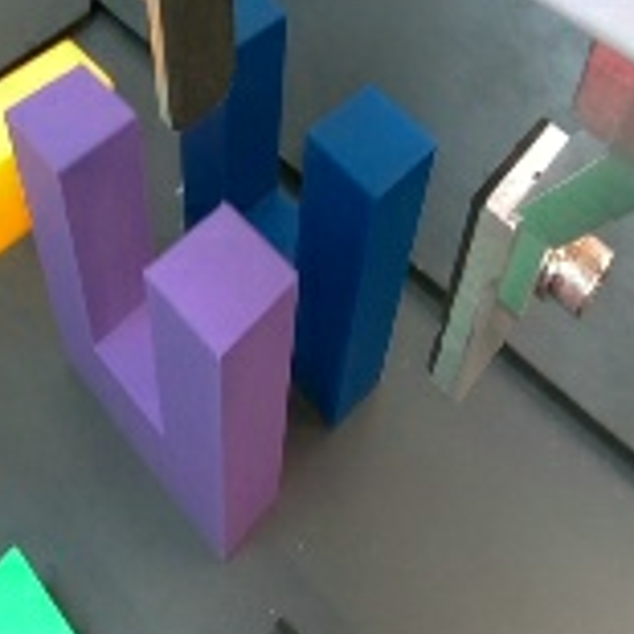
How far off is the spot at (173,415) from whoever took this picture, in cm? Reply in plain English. Measured from the camera, the spot at (173,415) is 20 cm away.
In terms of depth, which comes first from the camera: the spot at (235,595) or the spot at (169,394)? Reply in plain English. Of the spot at (235,595) and the spot at (169,394), the lower depth value goes to the spot at (169,394).
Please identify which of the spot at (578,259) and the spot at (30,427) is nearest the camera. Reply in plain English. Comparing the spot at (578,259) with the spot at (30,427), the nearer to the camera is the spot at (578,259).
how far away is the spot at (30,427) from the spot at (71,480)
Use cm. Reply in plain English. The spot at (30,427) lies at a distance from the spot at (71,480) of about 3 cm.
